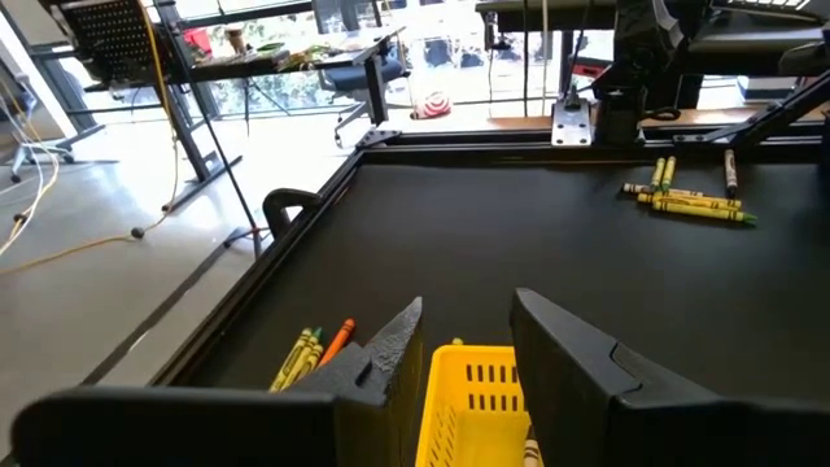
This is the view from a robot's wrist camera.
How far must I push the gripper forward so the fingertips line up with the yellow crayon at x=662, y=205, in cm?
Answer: ~33.1 centimeters
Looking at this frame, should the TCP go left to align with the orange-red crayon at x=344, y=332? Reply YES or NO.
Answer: YES
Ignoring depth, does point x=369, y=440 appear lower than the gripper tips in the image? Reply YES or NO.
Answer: YES
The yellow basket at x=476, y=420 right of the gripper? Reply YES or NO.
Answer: YES
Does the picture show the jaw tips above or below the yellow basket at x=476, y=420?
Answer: above
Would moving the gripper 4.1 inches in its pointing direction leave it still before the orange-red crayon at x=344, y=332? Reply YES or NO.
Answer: YES
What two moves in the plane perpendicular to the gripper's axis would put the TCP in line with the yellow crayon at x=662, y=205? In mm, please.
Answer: 246 millimeters right and 64 millimeters down
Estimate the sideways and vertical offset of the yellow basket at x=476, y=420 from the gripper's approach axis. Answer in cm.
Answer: 2.8 centimeters right and 15.4 centimeters down
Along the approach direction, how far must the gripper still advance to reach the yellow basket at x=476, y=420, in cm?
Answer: ~12.4 centimeters
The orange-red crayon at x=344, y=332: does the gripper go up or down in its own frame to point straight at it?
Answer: down
